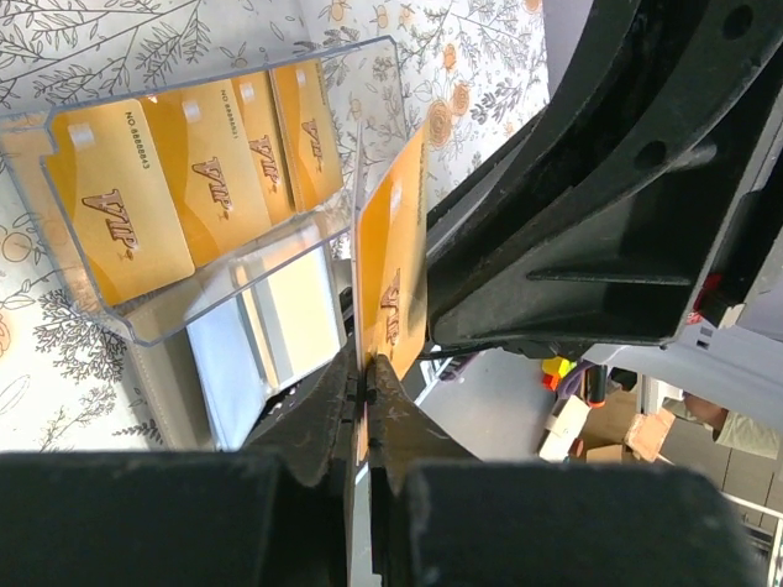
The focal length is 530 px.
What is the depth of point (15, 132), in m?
0.21
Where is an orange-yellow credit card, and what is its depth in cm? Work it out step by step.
Pixel: (105, 169)
Endpoints: (84, 109), (147, 291)
Apparent span = sqrt((147 - 84)**2 + (291 - 109)**2) = 193 px
Physical span ~ 8.4 cm
Depth = focal length * physical span / apparent span = 530 * 8.4 / 193 = 23.1 cm
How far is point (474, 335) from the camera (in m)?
0.17
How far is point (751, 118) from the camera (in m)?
0.13
